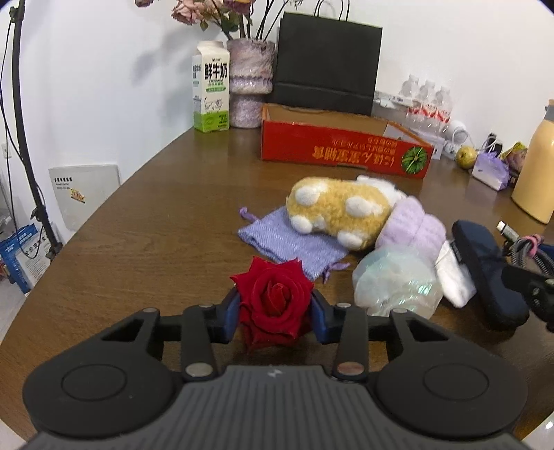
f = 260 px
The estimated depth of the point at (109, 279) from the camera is 18.9 cm.
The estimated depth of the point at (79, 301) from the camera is 16.4 cm.
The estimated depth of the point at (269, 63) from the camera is 55.0 cm.
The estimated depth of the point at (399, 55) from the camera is 58.2 cm.
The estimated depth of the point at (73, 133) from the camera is 72.5 cm.
